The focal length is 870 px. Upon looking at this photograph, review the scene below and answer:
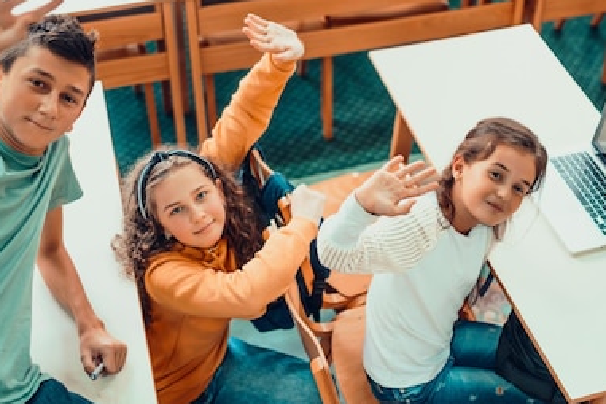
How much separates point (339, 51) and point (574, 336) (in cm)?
148

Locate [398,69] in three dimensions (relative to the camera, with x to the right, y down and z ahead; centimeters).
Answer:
(25, -34, 226)

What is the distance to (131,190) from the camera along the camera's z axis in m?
1.78

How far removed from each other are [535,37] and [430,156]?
1.83 ft

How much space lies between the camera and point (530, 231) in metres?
1.85

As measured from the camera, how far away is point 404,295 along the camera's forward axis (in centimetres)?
173

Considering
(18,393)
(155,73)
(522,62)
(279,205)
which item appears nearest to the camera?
(18,393)

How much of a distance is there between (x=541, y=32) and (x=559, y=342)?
6.81 ft

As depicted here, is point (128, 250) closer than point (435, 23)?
Yes

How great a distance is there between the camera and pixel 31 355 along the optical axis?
63.0 inches

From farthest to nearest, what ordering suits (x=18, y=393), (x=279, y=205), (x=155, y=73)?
(x=155, y=73) → (x=279, y=205) → (x=18, y=393)

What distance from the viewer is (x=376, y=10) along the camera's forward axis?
288cm

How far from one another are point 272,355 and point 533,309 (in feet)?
1.98

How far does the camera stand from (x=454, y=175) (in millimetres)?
1705

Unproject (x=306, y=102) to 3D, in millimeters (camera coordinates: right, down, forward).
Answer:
(12, -368, 3223)

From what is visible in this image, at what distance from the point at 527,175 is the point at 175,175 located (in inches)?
26.4

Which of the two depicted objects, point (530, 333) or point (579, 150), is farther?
point (579, 150)

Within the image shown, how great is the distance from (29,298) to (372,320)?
686 millimetres

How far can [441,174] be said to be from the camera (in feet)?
5.67

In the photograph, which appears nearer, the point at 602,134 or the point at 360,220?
the point at 360,220

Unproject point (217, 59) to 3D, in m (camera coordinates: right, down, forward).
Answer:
(-0.27, -0.45, 2.77)

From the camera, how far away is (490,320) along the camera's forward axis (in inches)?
97.1

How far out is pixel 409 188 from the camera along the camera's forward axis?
1.60 m
